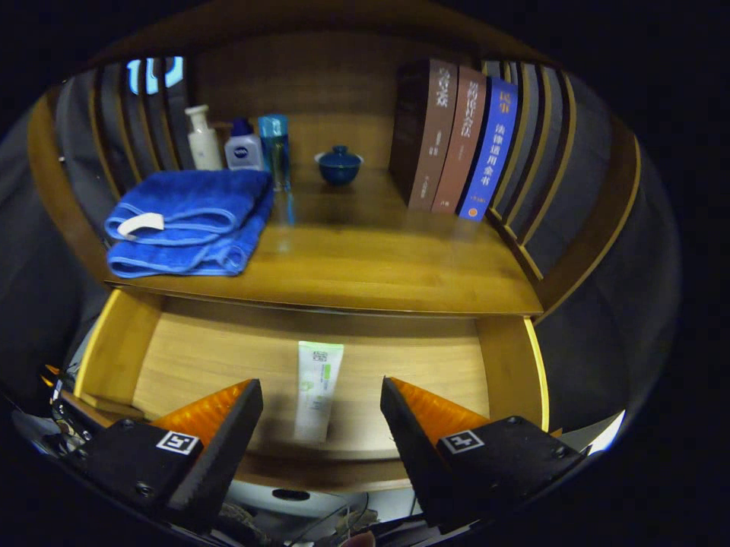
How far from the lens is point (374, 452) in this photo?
0.211 m

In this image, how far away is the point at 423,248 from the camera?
29.4 centimetres

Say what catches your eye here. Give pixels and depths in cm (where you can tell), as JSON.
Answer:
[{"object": "countertop", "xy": [364, 257], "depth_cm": 26.7}, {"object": "open drawer", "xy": [125, 349], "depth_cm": 19.3}, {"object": "tube", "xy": [317, 388]}]

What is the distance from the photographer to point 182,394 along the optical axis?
0.214 meters

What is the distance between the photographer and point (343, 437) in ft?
0.724

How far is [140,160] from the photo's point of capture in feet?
0.676

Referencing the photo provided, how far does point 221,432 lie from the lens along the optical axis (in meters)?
0.067

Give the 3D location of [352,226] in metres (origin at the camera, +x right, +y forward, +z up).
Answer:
(-0.014, 0.306, 0.068)

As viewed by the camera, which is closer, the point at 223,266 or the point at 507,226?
the point at 223,266

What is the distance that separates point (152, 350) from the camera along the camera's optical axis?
0.791 ft

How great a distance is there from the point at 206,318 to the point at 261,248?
15.3 centimetres

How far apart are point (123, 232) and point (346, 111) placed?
15.90 inches

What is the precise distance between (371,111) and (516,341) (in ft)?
1.510

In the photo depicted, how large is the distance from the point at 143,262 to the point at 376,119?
440 mm

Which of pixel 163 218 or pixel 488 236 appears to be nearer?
pixel 163 218

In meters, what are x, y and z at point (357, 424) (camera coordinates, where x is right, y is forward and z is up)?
(-0.001, 0.233, -0.195)

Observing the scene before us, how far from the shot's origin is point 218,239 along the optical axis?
0.212 metres

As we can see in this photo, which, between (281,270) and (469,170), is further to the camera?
(469,170)
